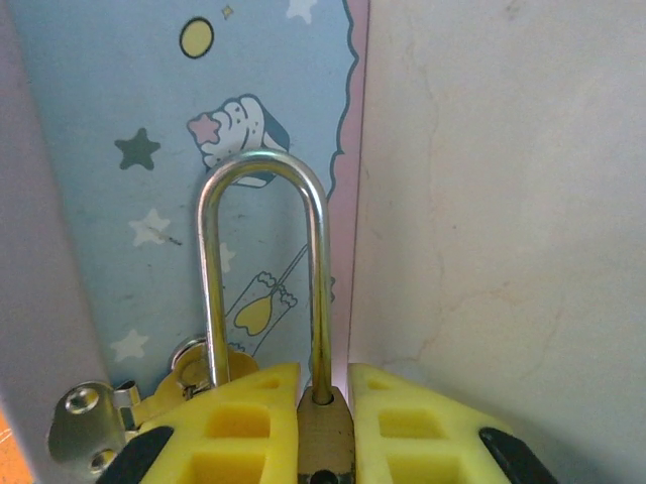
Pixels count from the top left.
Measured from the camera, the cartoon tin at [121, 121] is 63 mm away.
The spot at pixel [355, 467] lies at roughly 66 mm from the camera.
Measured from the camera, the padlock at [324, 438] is 71 mm away.
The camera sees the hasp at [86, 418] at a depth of 75 mm.
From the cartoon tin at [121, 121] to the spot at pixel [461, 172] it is 57 mm.
